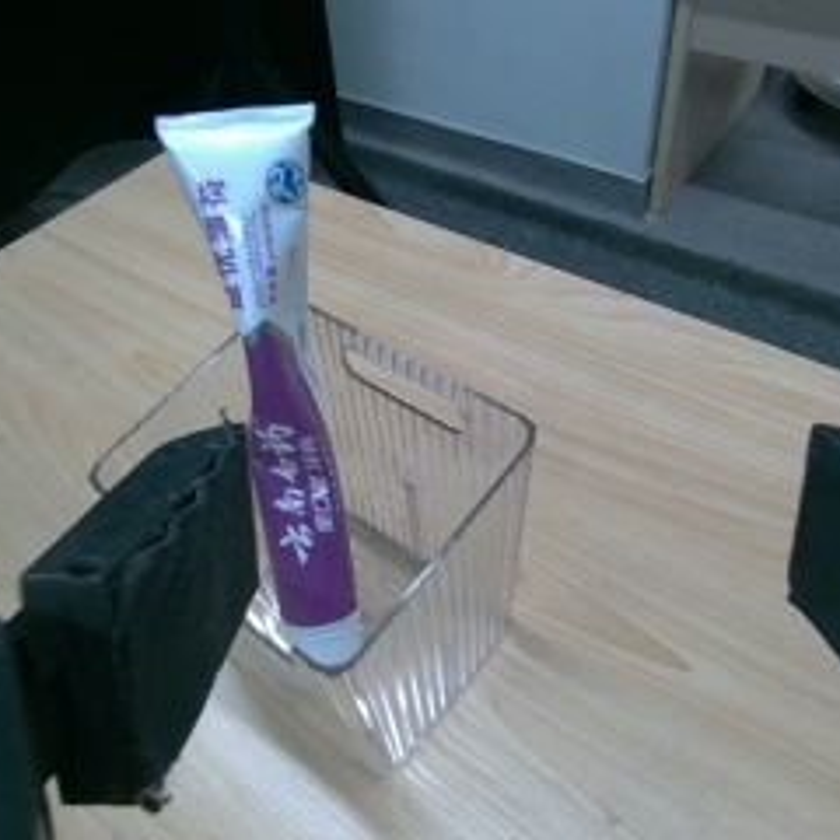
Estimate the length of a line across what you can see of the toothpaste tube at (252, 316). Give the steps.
True size ≈ 16.9 cm
Edge pixels: (233, 109), (281, 615)
Apparent size = √((281 − 233)² + (615 − 109)²) = 508 px
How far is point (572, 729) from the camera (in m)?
0.277
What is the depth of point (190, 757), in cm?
27.8
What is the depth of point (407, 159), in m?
1.657
